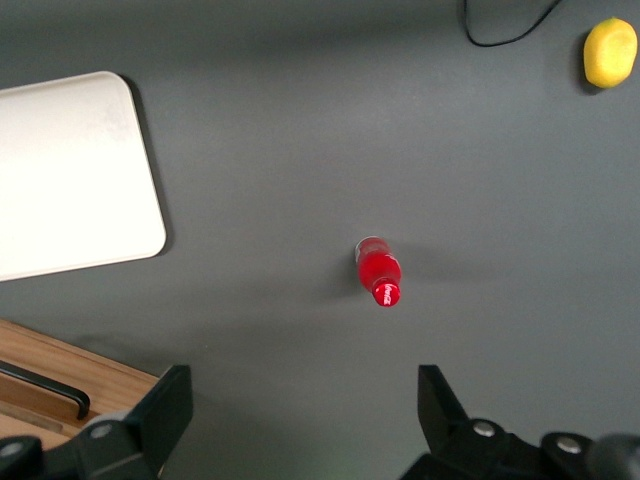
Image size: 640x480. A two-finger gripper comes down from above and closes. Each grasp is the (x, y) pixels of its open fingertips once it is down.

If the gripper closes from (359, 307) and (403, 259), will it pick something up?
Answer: Yes

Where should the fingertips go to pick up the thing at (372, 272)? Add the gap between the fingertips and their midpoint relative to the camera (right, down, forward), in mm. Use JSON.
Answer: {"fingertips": [[355, 286], [413, 282]], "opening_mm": 63, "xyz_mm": [66, 49, 424]}

